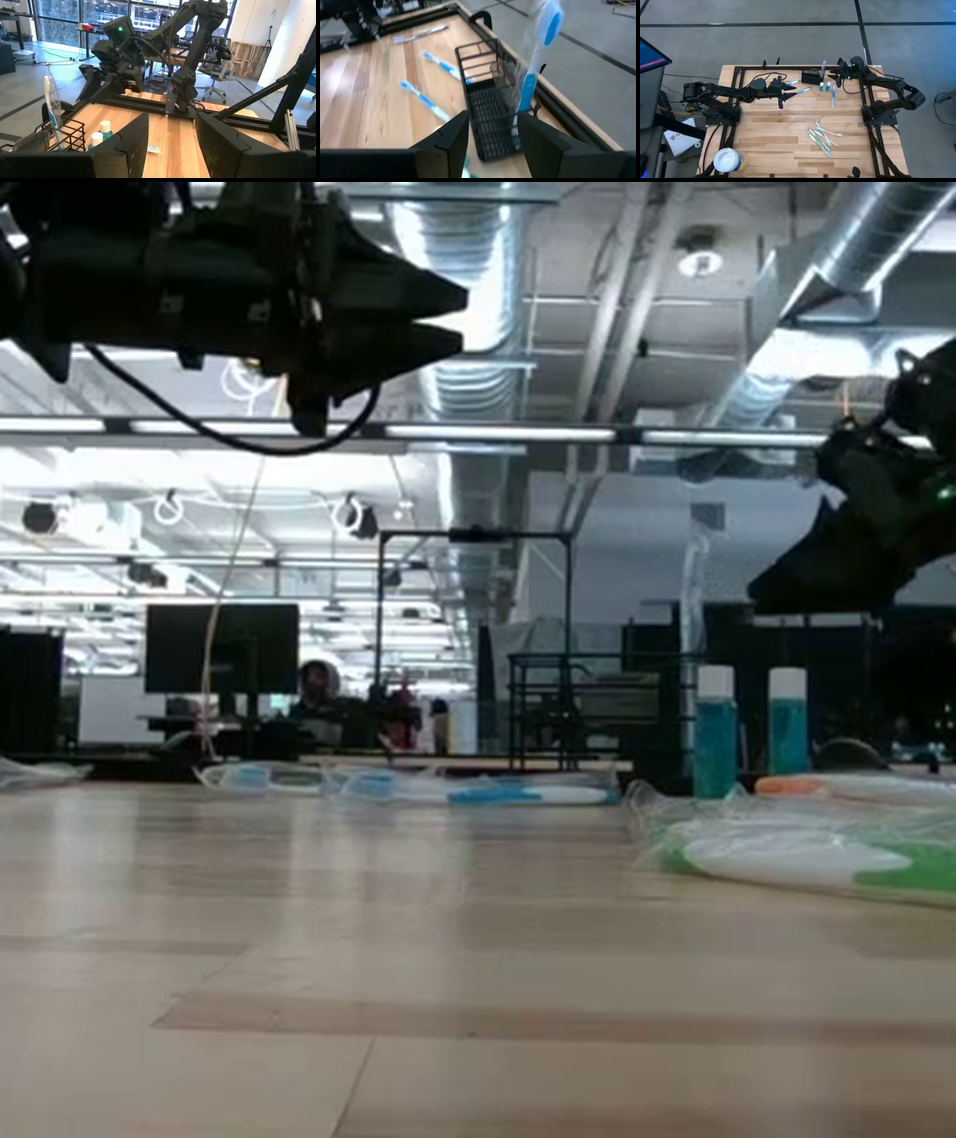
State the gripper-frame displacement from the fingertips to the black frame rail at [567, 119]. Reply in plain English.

Using the gripper's own axes, the move from the fingertips to the black frame rail at [567, 119] is 4.7 inches right, 2.7 inches down and 4.3 inches forward.

